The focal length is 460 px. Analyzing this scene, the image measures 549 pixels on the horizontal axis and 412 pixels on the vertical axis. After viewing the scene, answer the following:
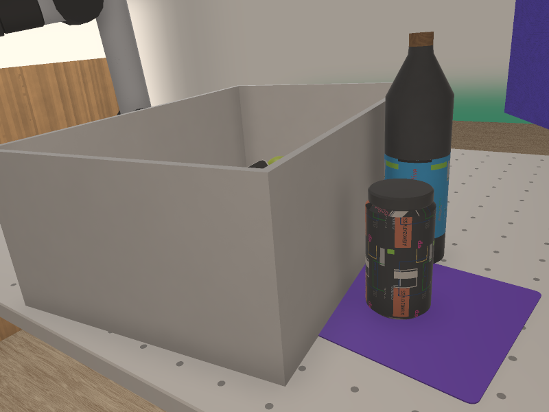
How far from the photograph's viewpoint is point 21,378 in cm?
151.6

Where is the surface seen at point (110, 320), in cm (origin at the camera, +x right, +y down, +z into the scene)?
(-19.8, 13.7, 55.1)

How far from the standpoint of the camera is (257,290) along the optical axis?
0.425m

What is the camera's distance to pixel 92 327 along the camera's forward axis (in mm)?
572

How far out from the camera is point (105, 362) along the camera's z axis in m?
0.511

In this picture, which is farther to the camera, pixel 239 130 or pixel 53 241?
pixel 239 130

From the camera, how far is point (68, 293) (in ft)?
1.879

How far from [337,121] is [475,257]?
1.357 ft

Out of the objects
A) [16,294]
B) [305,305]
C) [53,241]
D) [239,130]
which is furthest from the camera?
[239,130]

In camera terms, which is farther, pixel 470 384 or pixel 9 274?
pixel 9 274

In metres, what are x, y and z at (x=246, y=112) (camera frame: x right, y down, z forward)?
(-0.065, -0.213, 1.050)

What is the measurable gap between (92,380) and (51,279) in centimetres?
106.0

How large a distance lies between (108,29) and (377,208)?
72.8 centimetres

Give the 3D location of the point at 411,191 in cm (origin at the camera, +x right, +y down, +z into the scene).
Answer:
(14.9, -1.5, 49.8)

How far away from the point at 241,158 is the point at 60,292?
0.579 meters

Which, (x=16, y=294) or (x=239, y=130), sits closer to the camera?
(x=16, y=294)

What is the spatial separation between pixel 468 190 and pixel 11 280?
2.756 feet

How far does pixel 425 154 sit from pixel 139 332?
41.7 cm

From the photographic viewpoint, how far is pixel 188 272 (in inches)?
18.05

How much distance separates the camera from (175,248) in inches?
17.92

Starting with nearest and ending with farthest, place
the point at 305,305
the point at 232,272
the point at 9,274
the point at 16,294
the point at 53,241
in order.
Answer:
the point at 232,272 → the point at 305,305 → the point at 53,241 → the point at 16,294 → the point at 9,274

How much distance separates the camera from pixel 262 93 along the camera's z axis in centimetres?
101.3

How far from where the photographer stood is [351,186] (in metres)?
0.575
